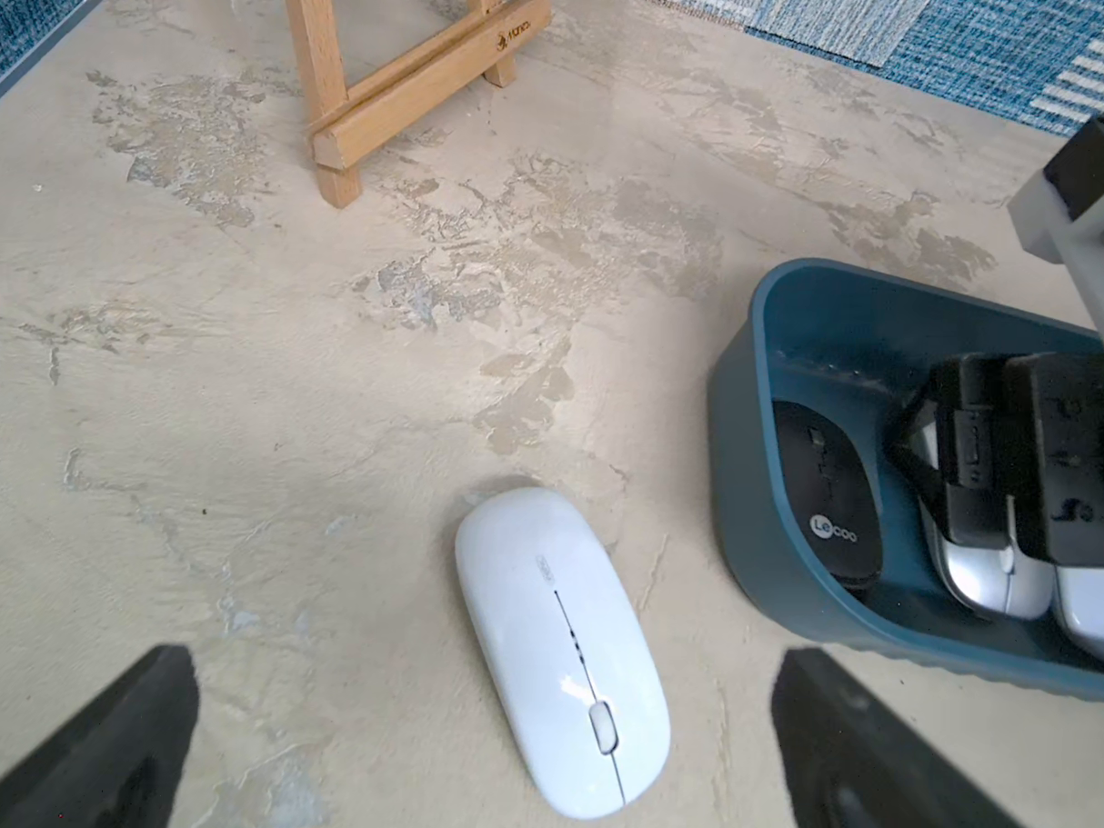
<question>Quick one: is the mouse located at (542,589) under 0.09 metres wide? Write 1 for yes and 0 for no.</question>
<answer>1</answer>
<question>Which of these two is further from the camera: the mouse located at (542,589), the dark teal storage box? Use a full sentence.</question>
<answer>In terms of distance to the camera, between the mouse located at (542,589) and the dark teal storage box the larger belongs to the dark teal storage box.</answer>
